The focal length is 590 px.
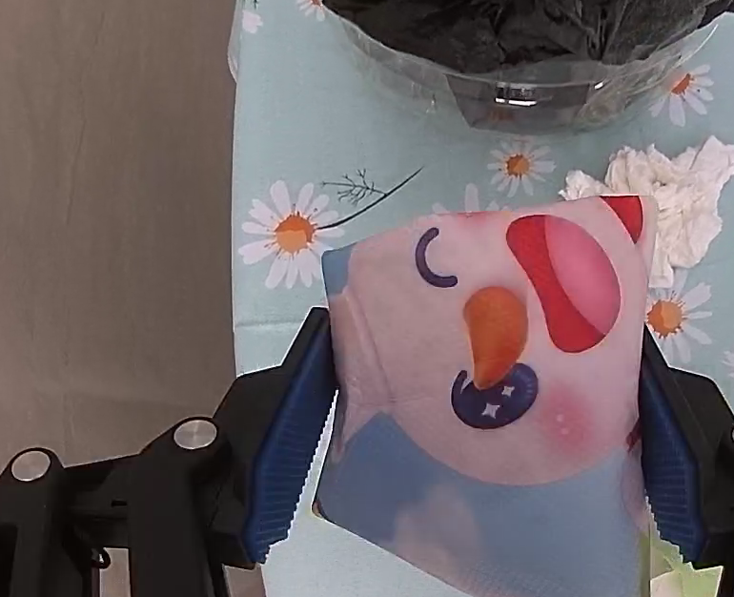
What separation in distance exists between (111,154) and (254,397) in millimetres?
540

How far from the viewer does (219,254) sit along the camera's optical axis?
0.812 metres

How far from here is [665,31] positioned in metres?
0.179

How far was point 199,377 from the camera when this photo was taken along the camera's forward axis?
71.4 cm

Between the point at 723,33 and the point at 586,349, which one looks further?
the point at 723,33

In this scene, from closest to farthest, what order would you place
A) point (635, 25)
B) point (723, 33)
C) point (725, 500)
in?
point (725, 500), point (635, 25), point (723, 33)

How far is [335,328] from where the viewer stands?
0.368ft

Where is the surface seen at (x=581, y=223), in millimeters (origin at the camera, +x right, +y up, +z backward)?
(38, 13, -99)

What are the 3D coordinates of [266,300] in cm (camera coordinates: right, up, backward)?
(-5.6, -0.2, -32.3)

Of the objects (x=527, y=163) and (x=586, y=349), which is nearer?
(x=586, y=349)

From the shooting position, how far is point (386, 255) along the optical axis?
108mm

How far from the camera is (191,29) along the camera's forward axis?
0.735 meters

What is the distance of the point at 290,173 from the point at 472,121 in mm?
114

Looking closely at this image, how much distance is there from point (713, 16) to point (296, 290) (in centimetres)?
24.5

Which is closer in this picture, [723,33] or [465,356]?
[465,356]

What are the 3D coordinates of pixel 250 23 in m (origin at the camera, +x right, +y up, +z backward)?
(-0.085, 0.180, -0.361)

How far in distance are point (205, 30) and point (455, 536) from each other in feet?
2.764

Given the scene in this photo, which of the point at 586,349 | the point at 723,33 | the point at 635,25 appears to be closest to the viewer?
the point at 586,349

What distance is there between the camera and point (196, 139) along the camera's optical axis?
761 millimetres

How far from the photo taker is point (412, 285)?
0.341ft

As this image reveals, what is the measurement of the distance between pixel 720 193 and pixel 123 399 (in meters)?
0.533

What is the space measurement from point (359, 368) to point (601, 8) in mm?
131

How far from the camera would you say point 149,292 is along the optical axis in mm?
618
